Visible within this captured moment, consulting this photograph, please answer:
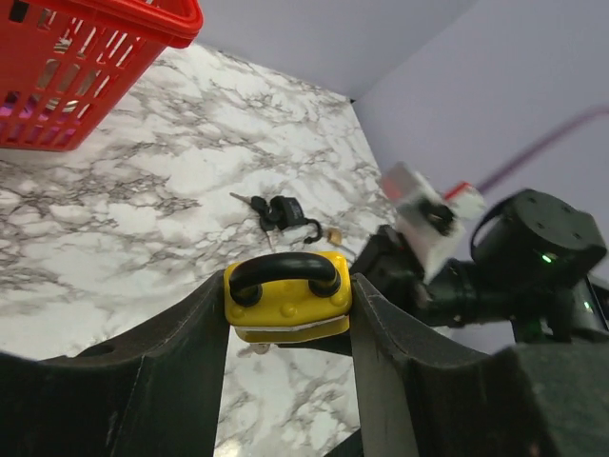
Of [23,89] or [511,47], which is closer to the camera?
[23,89]

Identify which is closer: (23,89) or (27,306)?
(23,89)

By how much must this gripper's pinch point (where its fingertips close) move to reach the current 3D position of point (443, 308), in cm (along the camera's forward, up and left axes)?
(13.7, -4.0, -11.2)

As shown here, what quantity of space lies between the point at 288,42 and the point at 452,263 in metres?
0.63

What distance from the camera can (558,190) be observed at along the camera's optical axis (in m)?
0.74

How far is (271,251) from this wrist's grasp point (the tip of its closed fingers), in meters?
0.44

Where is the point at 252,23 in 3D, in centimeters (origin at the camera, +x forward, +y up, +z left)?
(68.6, 38.9, 10.1)

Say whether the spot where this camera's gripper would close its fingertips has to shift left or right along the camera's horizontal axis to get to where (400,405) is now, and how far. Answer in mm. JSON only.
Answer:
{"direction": "right", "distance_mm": 22}

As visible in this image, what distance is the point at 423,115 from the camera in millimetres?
923

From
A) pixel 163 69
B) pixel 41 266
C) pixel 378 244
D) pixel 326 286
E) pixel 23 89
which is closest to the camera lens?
pixel 326 286

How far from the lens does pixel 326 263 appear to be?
4.65 inches

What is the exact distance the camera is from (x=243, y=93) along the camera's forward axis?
2.318 feet

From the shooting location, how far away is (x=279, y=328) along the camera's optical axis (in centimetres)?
13.3

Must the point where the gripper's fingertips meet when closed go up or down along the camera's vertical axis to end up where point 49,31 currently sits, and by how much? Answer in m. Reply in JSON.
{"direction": "up", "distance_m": 0.162}

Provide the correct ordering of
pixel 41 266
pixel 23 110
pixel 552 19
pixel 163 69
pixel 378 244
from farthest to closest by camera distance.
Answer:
pixel 552 19
pixel 163 69
pixel 41 266
pixel 23 110
pixel 378 244

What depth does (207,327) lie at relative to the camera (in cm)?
10.4

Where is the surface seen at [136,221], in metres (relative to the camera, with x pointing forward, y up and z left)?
(0.455, 0.014, 0.209)

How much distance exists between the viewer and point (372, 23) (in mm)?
787

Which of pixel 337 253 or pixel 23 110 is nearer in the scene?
pixel 337 253

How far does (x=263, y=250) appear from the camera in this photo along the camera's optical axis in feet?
1.89

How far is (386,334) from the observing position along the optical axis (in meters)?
0.08

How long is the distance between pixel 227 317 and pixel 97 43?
0.896 feet

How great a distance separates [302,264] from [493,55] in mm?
893

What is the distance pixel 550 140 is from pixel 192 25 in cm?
73.5

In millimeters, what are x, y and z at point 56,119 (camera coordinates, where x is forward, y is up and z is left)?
(361, 111, 246)

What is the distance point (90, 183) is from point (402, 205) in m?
0.37

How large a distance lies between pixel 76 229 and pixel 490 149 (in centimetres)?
80.1
